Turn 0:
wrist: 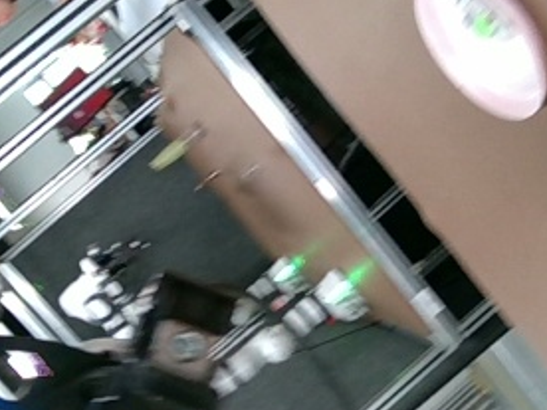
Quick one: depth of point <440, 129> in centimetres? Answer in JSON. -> {"value_cm": 111}
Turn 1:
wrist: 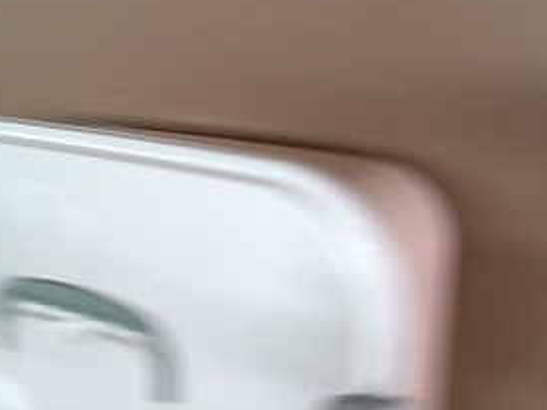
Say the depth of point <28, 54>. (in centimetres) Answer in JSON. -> {"value_cm": 56}
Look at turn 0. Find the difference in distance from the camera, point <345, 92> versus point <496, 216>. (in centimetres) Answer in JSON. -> {"value_cm": 17}
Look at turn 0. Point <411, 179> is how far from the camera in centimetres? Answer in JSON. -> {"value_cm": 136}
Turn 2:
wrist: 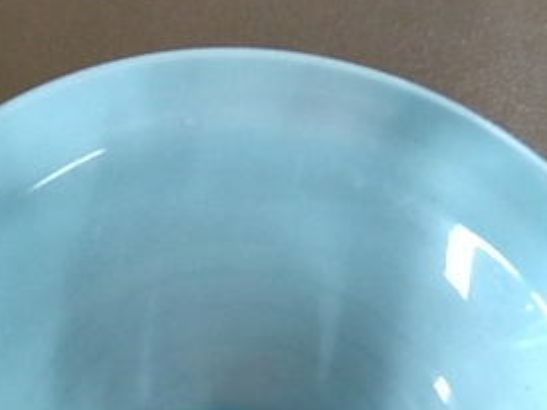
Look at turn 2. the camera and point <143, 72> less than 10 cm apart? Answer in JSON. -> {"value": false}
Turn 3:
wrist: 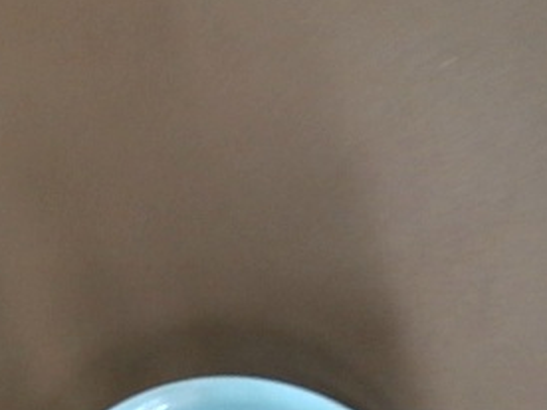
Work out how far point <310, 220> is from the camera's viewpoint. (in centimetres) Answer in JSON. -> {"value_cm": 30}
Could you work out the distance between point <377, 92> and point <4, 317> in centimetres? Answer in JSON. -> {"value_cm": 18}
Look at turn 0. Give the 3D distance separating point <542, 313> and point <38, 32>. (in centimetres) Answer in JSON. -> {"value_cm": 99}
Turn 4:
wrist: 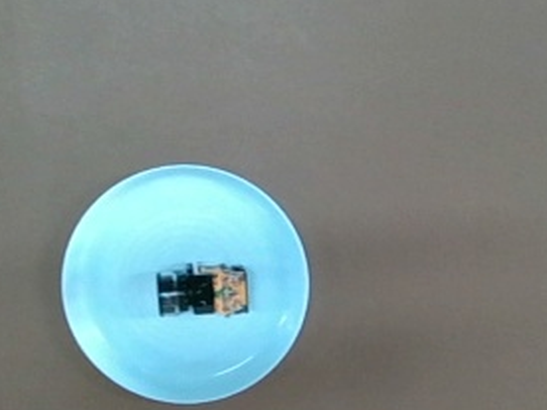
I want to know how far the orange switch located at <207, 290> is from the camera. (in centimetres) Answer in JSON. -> {"value_cm": 57}
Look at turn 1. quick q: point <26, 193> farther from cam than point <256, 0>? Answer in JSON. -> {"value": false}
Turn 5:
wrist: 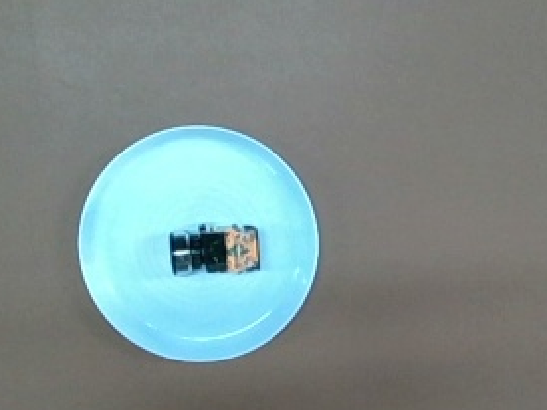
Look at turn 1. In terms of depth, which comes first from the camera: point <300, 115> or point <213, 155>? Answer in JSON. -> {"value": "point <213, 155>"}
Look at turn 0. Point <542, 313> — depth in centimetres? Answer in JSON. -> {"value_cm": 127}
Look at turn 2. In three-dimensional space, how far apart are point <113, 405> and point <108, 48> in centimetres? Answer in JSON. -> {"value_cm": 7}
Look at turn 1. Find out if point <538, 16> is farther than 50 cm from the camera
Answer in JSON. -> {"value": false}
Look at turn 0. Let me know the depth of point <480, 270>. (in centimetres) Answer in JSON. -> {"value_cm": 139}
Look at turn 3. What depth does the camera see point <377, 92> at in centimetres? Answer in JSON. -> {"value_cm": 30}
